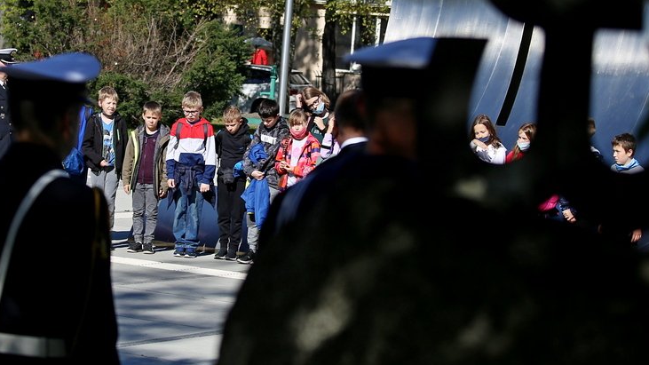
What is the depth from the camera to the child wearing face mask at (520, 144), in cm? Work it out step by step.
Edges: (530, 122), (511, 161)
True size across the line of sight ~ 39.3 cm
Apparent size = sqrt((530 - 511)**2 + (161 - 122)**2) = 43 px
Focal length ~ 1290 px
Depth = focal length * true size / apparent size = 1290 * 39.3 / 43 = 1179.0 cm
